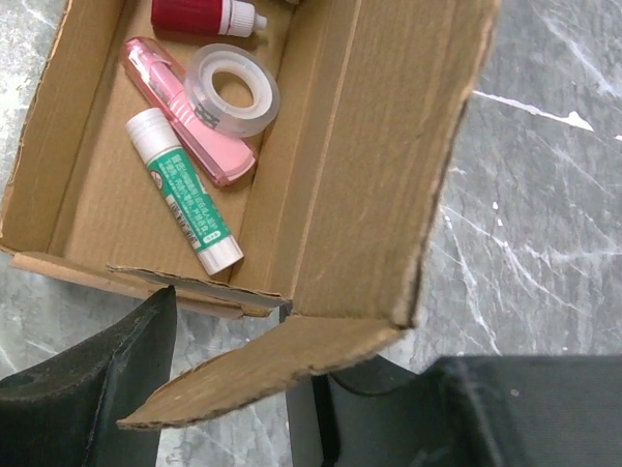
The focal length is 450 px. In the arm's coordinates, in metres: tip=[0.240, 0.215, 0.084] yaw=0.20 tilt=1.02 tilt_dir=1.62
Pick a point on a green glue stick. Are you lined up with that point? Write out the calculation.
Green glue stick: pixel (155, 144)
Where the gripper would land if it went straight down: (197, 303)
Error right in the image ≈ -0.023 m
Error up in the image ≈ 0.073 m
Image right, in the arm's axes = (cos(yaw), sin(yaw)) = (cos(0.20), sin(0.20)) = (0.980, 0.199)
Image up, in the arm's axes = (-sin(yaw), cos(yaw)) = (-0.199, 0.980)
Move = error right * image right + error up * image up = -0.023 * (0.980, 0.199) + 0.073 * (-0.199, 0.980) = (-0.037, 0.067) m
Goal = tip + move = (0.240, 0.215) + (-0.037, 0.067) = (0.203, 0.282) m
Distance to move = sqrt((-0.037)^2 + 0.067^2) = 0.077 m
Lined up (within 0.02 m)? 0.077 >= 0.02, so no
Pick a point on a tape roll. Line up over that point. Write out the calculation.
Tape roll: pixel (238, 121)
Where the gripper would land if it went straight down: (197, 303)
Error right in the image ≈ 0.016 m
Error up in the image ≈ 0.088 m
Image right, in the arm's axes = (cos(yaw), sin(yaw)) = (cos(0.20), sin(0.20)) = (0.980, 0.199)
Image up, in the arm's axes = (-sin(yaw), cos(yaw)) = (-0.199, 0.980)
Move = error right * image right + error up * image up = 0.016 * (0.980, 0.199) + 0.088 * (-0.199, 0.980) = (-0.002, 0.089) m
Goal = tip + move = (0.240, 0.215) + (-0.002, 0.089) = (0.238, 0.304) m
Distance to move = sqrt((-0.002)^2 + 0.089^2) = 0.089 m
Lined up already (within 0.02 m)? 0.089 >= 0.02, so no
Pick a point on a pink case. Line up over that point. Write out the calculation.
Pink case: pixel (223, 154)
Where the gripper would land if it went straight down: (197, 303)
Error right in the image ≈ 0.009 m
Error up in the image ≈ 0.072 m
Image right, in the arm's axes = (cos(yaw), sin(yaw)) = (cos(0.20), sin(0.20)) = (0.980, 0.199)
Image up, in the arm's axes = (-sin(yaw), cos(yaw)) = (-0.199, 0.980)
Move = error right * image right + error up * image up = 0.009 * (0.980, 0.199) + 0.072 * (-0.199, 0.980) = (-0.006, 0.072) m
Goal = tip + move = (0.240, 0.215) + (-0.006, 0.072) = (0.234, 0.287) m
Distance to move = sqrt((-0.006)^2 + 0.072^2) = 0.072 m
Lined up already (within 0.02 m)? 0.072 >= 0.02, so no
